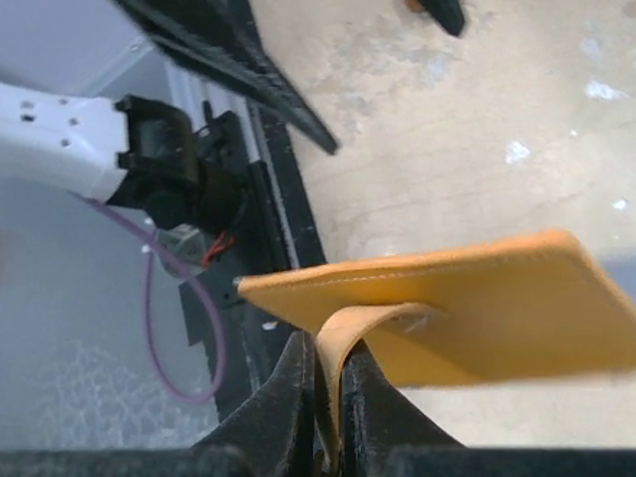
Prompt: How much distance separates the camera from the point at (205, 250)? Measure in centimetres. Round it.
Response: about 57 centimetres

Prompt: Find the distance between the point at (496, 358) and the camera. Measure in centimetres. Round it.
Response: about 16 centimetres

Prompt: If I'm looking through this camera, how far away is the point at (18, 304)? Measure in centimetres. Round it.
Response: about 73 centimetres

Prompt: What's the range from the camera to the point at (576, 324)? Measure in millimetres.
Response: about 131 millimetres

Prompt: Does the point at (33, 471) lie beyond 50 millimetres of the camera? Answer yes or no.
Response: no

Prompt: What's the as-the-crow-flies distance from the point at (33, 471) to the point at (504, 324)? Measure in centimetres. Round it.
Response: about 12 centimetres

